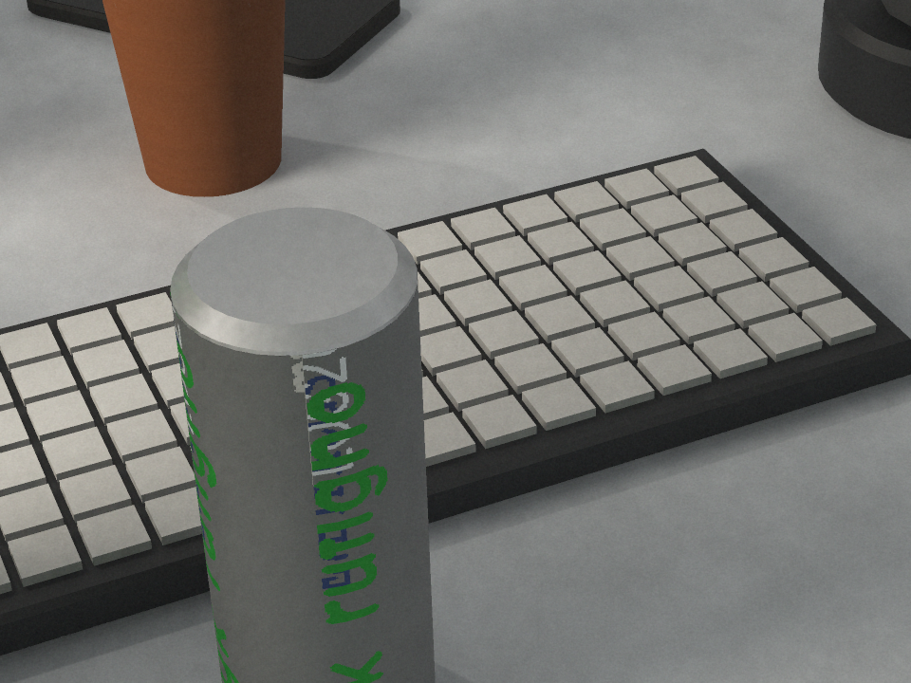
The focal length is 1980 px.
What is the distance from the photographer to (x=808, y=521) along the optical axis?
553 mm

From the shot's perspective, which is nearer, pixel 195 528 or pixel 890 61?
pixel 195 528

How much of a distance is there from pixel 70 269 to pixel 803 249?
24.3 cm

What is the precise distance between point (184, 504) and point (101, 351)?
0.079 m

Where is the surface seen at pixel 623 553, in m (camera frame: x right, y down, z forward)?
(0.046, 0.058, 0.544)

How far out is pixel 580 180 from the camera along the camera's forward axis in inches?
26.63

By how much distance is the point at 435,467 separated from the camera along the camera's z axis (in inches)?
21.83

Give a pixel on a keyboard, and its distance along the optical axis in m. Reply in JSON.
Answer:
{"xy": [511, 370], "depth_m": 0.585}

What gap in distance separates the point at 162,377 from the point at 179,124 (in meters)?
0.127

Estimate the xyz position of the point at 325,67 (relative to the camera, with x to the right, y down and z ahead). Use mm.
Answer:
(-50, -106, 767)

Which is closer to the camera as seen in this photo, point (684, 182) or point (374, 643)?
point (374, 643)

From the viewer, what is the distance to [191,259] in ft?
1.394

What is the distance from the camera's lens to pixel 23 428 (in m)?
0.568

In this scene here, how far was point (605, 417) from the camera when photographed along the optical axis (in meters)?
0.570

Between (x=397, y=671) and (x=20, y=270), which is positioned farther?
(x=20, y=270)

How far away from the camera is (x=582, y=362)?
58.7cm

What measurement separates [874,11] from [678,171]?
4.47 inches

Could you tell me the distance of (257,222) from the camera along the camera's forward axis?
436 mm
